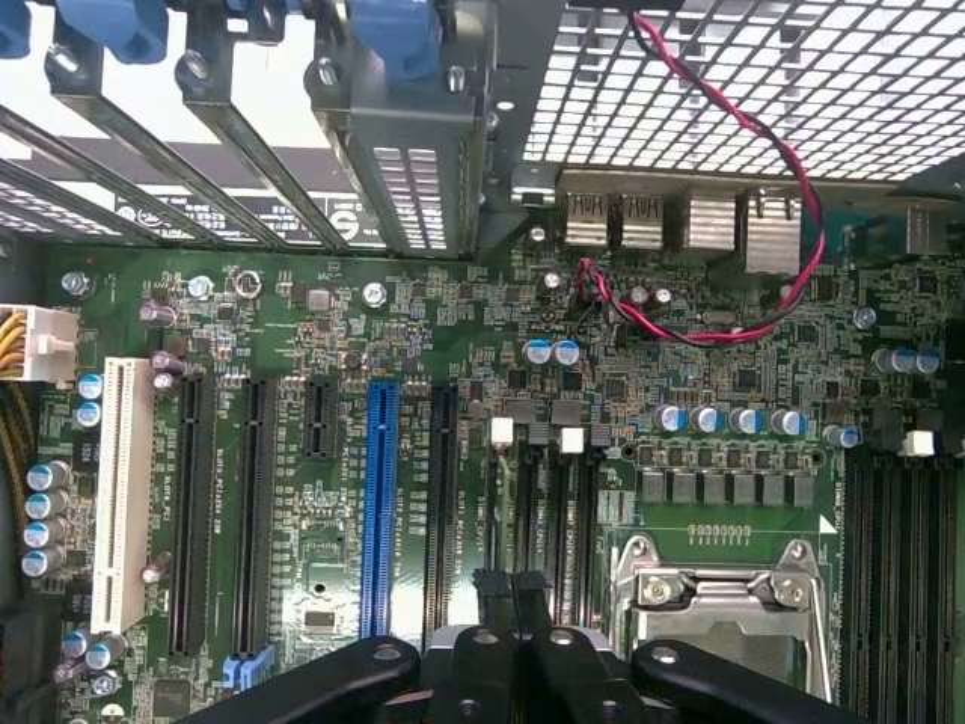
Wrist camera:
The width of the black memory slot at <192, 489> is 1cm.
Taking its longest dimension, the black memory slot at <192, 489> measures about 9cm.
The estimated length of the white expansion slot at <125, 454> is 8cm.
